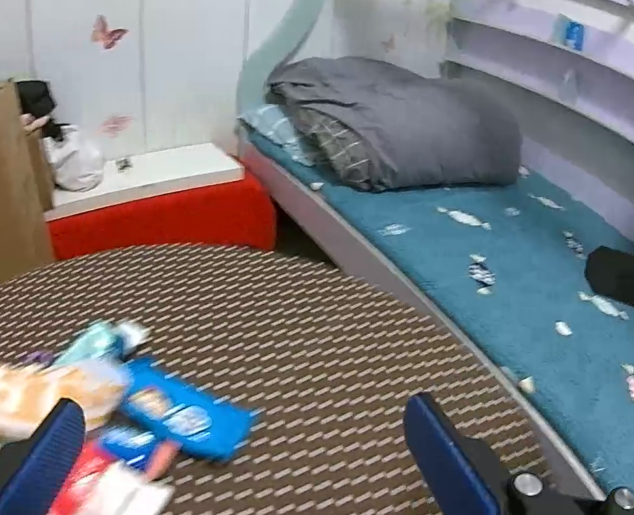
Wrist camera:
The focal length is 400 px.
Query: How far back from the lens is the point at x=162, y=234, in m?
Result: approximately 1.240 meters
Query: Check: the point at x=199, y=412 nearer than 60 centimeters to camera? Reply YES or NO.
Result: YES
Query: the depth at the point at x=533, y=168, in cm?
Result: approximately 170.0 centimeters
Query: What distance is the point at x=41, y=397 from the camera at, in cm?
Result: approximately 16.8 centimeters
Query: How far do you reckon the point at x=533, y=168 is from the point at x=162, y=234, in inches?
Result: approximately 65.3 inches
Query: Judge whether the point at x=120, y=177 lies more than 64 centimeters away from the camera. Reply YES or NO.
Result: YES
